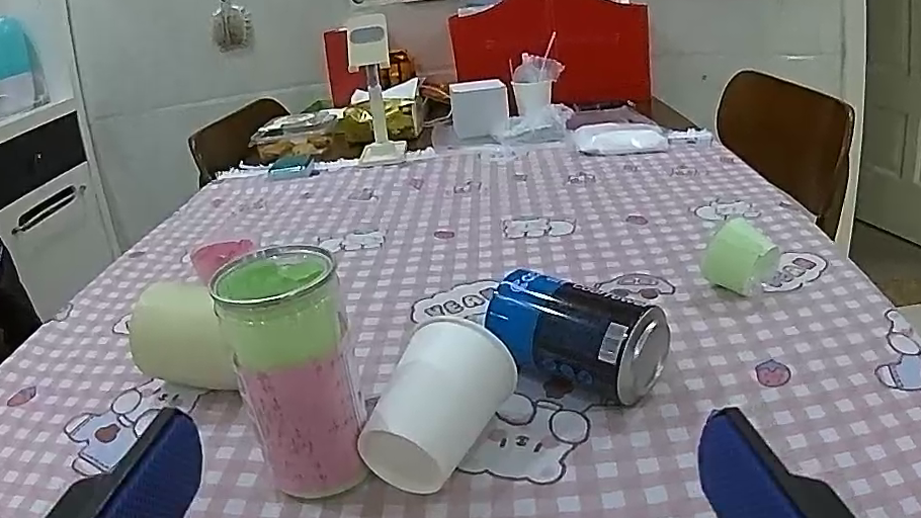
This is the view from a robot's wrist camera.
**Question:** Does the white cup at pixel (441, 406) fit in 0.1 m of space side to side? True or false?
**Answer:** True.

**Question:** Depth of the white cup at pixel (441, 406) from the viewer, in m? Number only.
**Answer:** 0.328

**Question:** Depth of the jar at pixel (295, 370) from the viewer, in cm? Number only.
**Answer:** 30.1

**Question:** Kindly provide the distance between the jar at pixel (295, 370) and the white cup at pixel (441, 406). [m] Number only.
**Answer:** 0.081

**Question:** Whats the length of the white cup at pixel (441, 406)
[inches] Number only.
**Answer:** 4.2

